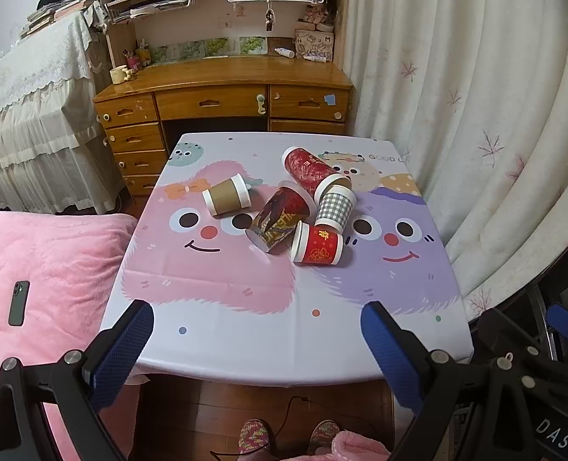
**Question:** the depth at the spot at [264, 271]?
**Answer:** The spot at [264, 271] appears at a camera distance of 51.3cm.

**Question:** is the spot at [228, 105] further away than 180cm from cam
**Answer:** nope

**Question:** Depth of the spot at [417, 33] from the viewer?
**Answer:** The spot at [417, 33] is at a depth of 56.2cm.

**Question:** please estimate depth for the spot at [295, 16]
**Answer:** From the viewpoint of this photo, the spot at [295, 16] is 131.4cm away.

**Question:** How far does the spot at [278, 353] lie from the point of view of this shot?
**Answer:** The spot at [278, 353] is at a depth of 40.9cm.

**Question:** Estimate the camera's range to the spot at [168, 257].
**Answer:** Relative to the camera, the spot at [168, 257] sits at a depth of 51.7cm.

**Question:** Estimate the distance from the camera to the spot at [292, 330].
**Answer:** The depth of the spot at [292, 330] is 43.9cm.

**Question:** Determine the distance from the spot at [264, 271] to the spot at [292, 330].
**Answer:** The Euclidean distance from the spot at [264, 271] to the spot at [292, 330] measures 13.3cm.

